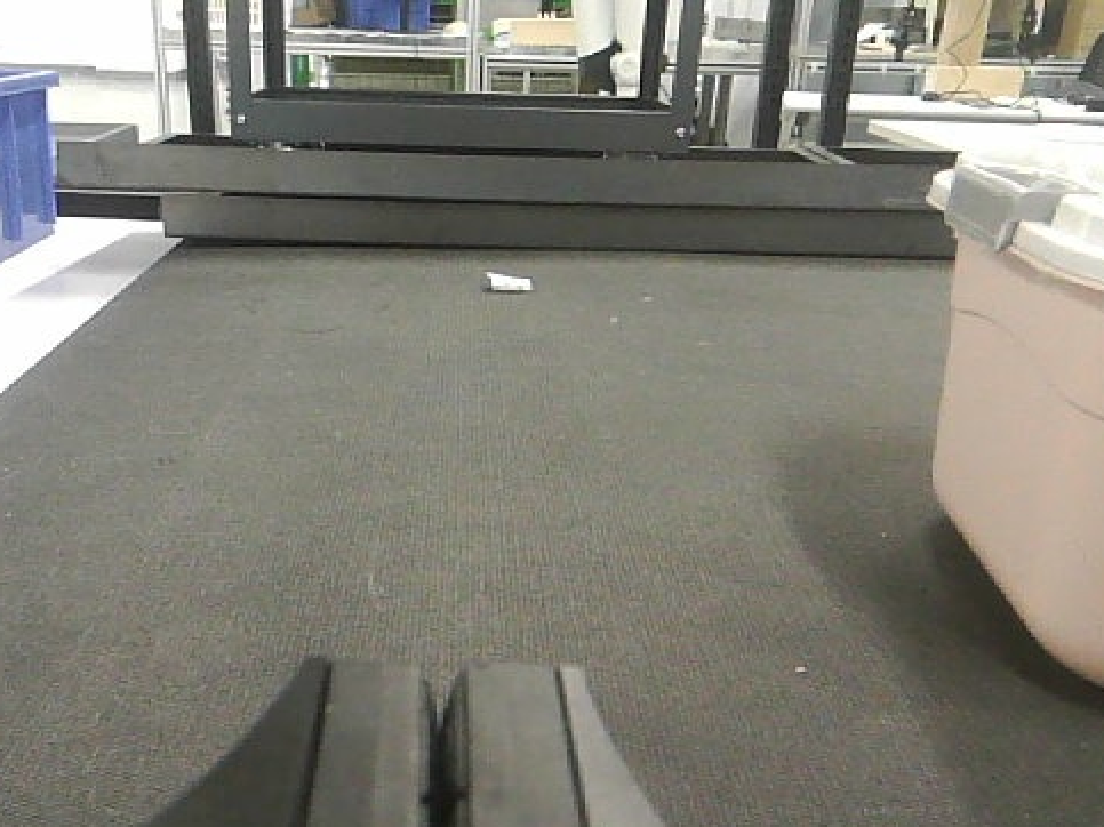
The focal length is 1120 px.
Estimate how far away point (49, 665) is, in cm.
38.4
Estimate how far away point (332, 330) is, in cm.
78.6
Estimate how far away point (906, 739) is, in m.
0.353
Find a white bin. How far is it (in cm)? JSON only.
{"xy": [1054, 432], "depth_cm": 36.6}
